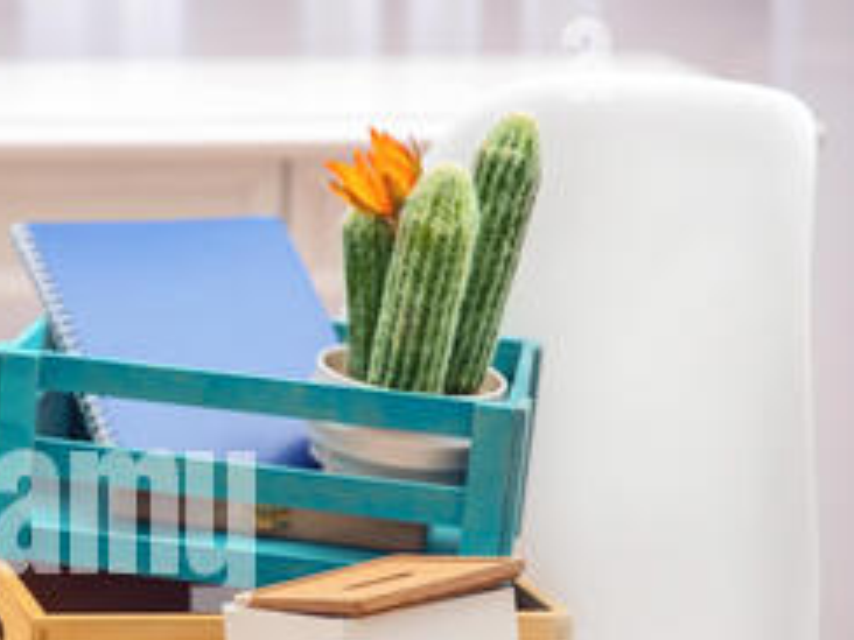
what is distance of the spiral notebook located at (194, 330) to the camera

1.74 m

What depth would a depth sensor at the camera report for the turquoise wooden crate?

1.63 m

How far away does the wooden lid sit from the point where this was shot?

1.54 m

Report the point-to-point distance between point (579, 480) and the wooden lid located at (386, 585).

0.35 m

I need to know if point (579, 480) is closer than 4.2 m to the camera. True or false?

true

Distance of point (218, 536) from camera < 0.8 m? True or false?

false

At what distance from the camera does point (621, 550) appear?

1.82 m

